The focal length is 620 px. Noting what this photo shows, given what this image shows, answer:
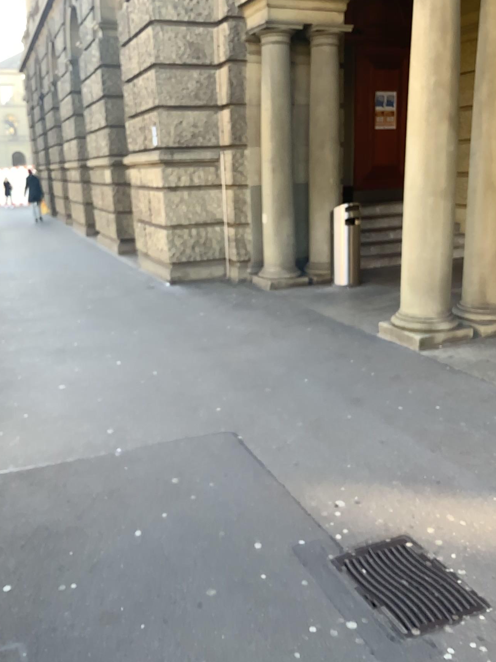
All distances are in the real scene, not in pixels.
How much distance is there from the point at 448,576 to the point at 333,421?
150cm

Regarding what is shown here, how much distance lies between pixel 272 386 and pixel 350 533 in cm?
181

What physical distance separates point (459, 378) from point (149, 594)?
292cm

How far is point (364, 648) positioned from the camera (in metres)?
2.14

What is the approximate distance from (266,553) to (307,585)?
25 centimetres

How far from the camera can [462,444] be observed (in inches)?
139

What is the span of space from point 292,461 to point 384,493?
558mm

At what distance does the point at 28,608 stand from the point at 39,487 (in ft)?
3.04

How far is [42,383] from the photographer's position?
461 centimetres

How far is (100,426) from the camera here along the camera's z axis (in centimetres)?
390

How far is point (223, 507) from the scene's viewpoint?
9.83ft

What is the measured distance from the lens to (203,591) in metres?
2.42

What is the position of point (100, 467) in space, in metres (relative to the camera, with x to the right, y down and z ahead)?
(-0.80, 0.74, 3.38)

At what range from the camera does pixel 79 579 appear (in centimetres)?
247

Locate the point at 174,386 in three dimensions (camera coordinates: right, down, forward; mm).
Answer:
(-538, 412, 4566)

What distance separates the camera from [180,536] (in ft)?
9.07

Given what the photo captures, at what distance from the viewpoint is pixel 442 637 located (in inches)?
86.1

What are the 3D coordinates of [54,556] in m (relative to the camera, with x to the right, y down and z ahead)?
(-0.81, 0.95, 2.61)
